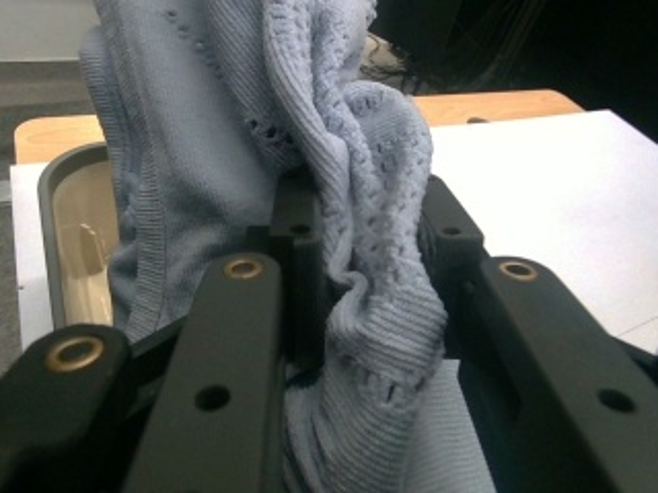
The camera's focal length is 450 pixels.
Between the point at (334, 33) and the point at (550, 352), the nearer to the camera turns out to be the point at (550, 352).
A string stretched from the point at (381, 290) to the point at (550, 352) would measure 3 centimeters.
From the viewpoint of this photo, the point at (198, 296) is 7 centimeters away.
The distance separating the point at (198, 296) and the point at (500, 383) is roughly 5 centimeters.
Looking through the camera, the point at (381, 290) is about 9 centimeters away.
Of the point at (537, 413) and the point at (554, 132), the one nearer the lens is the point at (537, 413).
